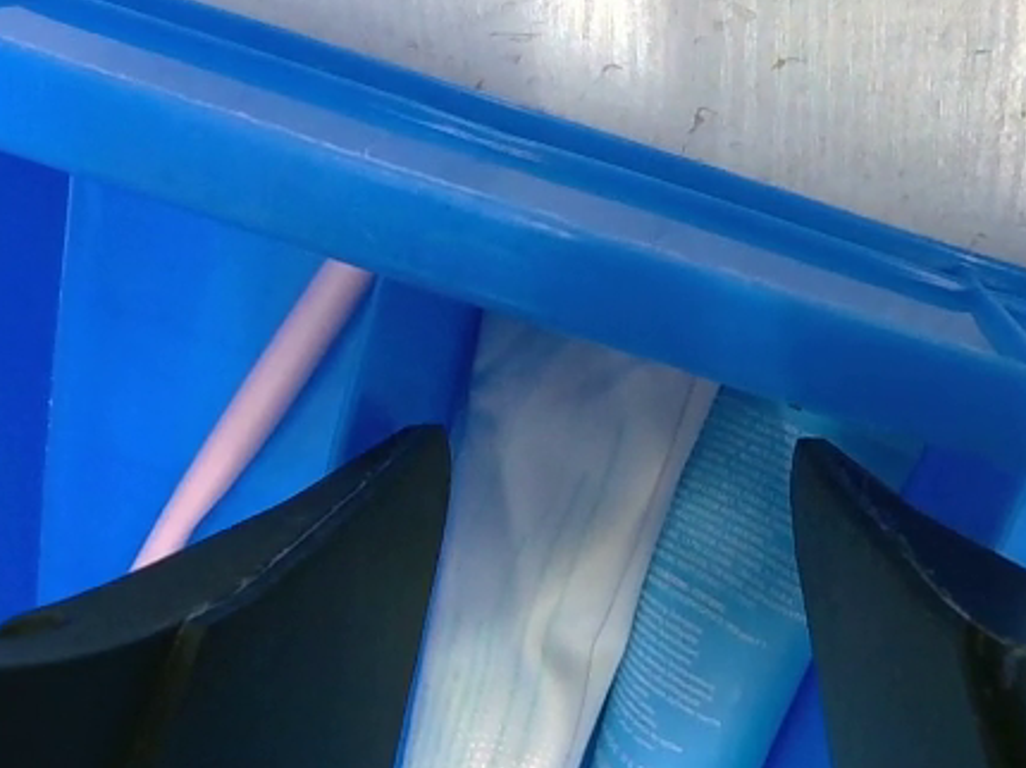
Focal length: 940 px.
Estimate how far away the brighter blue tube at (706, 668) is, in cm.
17.5
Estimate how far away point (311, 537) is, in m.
0.098
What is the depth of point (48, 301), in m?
0.184
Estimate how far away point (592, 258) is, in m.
0.092
